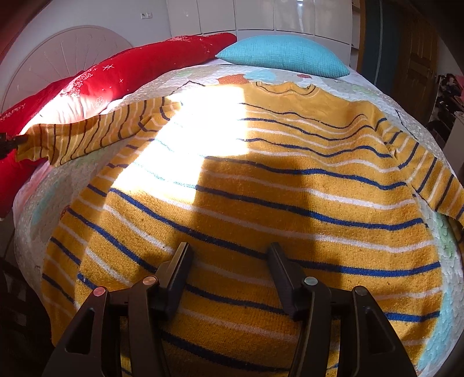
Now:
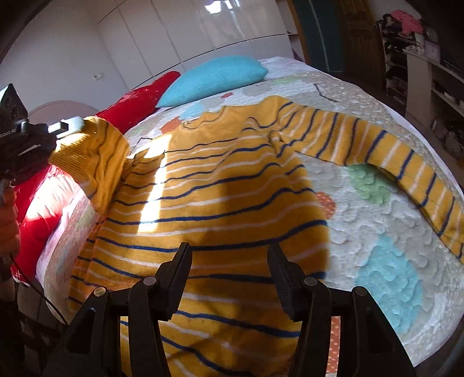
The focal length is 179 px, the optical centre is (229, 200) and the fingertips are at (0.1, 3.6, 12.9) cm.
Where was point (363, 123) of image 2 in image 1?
[457, 182]
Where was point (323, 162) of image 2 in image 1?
[421, 198]
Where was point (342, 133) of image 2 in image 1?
[439, 180]
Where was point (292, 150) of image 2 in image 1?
[404, 173]
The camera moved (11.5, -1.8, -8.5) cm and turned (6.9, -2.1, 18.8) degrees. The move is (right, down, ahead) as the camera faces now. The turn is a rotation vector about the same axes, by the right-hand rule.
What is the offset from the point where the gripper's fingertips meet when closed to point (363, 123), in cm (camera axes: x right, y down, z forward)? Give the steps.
In image 1: (457, 182)
Lens distortion: too large to triangulate
Estimated depth ≈ 15.3 cm
Right of the camera ≈ 16.1 cm
Down from the camera ≈ -9.1 cm
Offset = (right, down, depth) - fingertips = (16.1, -9.1, 15.3) - (0.1, 3.6, 12.9) = (16.0, -12.7, 2.4) cm
If I closed now, would that point be between the fingertips? no
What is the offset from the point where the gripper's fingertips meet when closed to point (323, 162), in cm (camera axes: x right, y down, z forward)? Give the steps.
In image 1: (421, 198)
Lens distortion: too large to triangulate
Estimated depth ≈ 20.3 cm
Right of the camera ≈ 12.1 cm
Down from the camera ≈ -4.9 cm
Offset = (right, down, depth) - fingertips = (12.1, -4.9, 20.3) - (0.1, 3.6, 12.9) = (12.0, -8.5, 7.4) cm
If I closed now, would that point be between the fingertips? no
